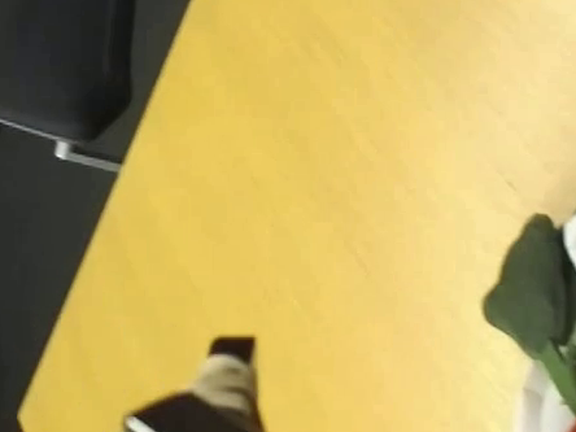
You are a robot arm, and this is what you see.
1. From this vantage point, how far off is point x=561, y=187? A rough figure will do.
Around 0.52 m.
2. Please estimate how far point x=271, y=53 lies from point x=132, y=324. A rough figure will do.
About 0.32 m apart.
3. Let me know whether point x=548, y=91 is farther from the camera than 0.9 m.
No.
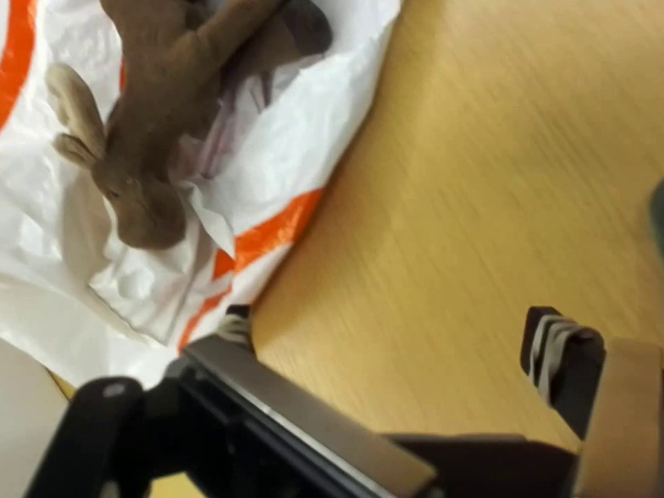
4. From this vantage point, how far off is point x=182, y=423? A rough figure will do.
Around 0.11 m.
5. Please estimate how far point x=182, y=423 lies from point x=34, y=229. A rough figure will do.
About 0.25 m apart.
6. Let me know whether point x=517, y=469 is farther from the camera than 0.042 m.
Yes.
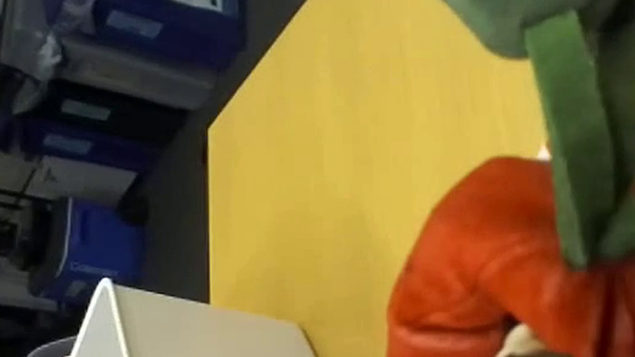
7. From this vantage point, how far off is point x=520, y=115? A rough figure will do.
Around 0.54 m.
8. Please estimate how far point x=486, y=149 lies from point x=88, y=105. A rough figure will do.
About 4.24 m apart.
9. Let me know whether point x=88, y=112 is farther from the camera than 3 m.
Yes.
